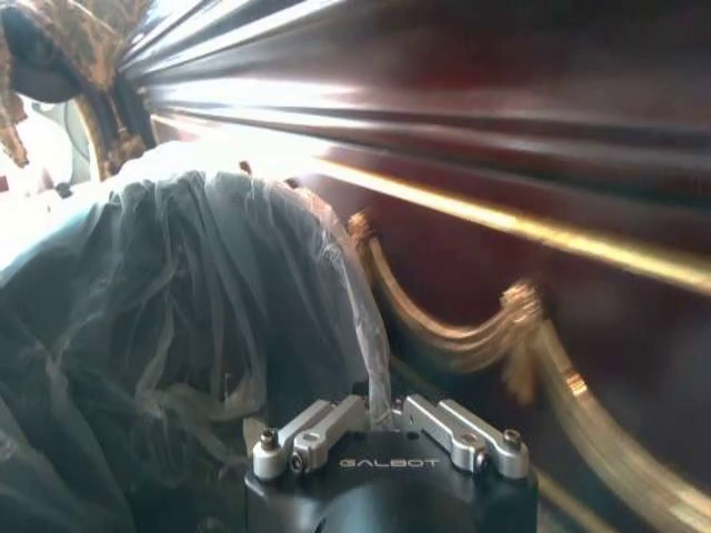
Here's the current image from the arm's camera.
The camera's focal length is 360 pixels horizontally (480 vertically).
**How far off is the spot at column 649, row 27 from whoever took this picture?**
93 millimetres

**Let me check the distance from the spot at column 649, row 27 to the spot at column 93, row 84.**
1352 millimetres

**What depth does the camera see the spot at column 684, row 290 at?**
107 millimetres

**Say the depth of the spot at column 93, row 84.**
1067 millimetres

**When you look at this picture and think about how far things are from the camera, which would you say is nearer, the spot at column 333, row 189 or the spot at column 680, row 458?**
The spot at column 680, row 458

**In the actual world, the spot at column 160, row 438 is how far from the spot at column 333, row 189?**
161 millimetres

**I want to know how far the spot at column 367, row 112 is from the camera.**
203 millimetres

**In this image, is the spot at column 160, row 438 over 100 millimetres away from the camera? True or false?**
True

